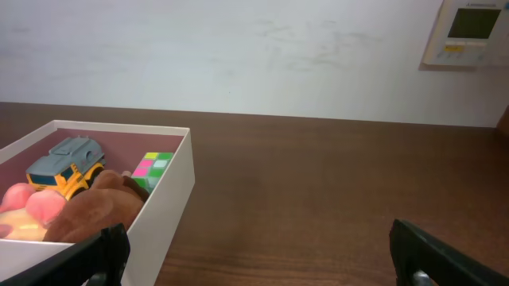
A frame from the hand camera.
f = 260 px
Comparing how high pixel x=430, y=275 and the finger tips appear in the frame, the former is lower.
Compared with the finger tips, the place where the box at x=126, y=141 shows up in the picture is higher.
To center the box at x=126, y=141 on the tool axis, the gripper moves 17.8 cm left and 7.7 cm down.
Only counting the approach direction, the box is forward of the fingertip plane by 25.3 cm.
